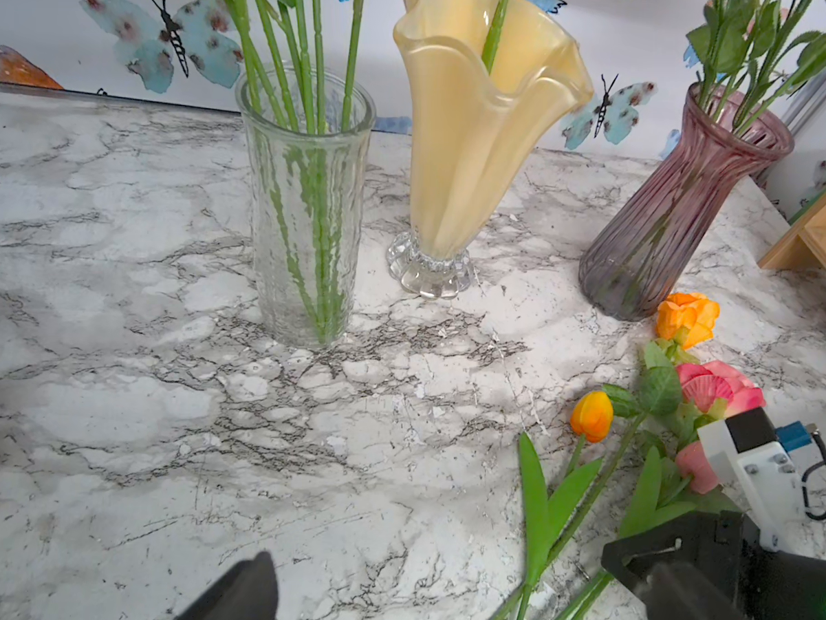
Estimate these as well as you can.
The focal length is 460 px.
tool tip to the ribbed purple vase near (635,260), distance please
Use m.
0.426
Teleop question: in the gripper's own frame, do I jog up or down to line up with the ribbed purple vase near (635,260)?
down
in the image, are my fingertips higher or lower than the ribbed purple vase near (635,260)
lower
